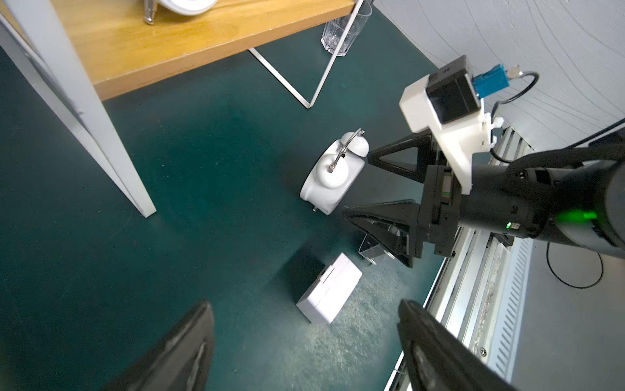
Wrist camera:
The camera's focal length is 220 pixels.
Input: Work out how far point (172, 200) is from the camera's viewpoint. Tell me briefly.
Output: The camera is 25.2 cm from point (172, 200).
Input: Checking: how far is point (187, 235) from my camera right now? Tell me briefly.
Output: Estimated at 24.2 cm.
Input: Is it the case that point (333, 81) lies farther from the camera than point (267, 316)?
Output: Yes.
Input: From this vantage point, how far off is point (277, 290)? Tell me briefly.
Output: Close to 25.1 cm.
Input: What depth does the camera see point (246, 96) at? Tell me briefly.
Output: Estimated at 35.0 cm.
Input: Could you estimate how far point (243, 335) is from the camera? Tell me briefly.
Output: About 22.3 cm from the camera.
